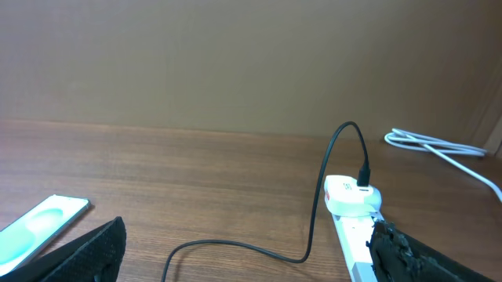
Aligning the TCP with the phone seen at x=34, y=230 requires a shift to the left.
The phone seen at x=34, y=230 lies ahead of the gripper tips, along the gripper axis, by 17 centimeters.
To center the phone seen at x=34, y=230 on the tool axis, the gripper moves 27 centimeters to the left and 17 centimeters down.
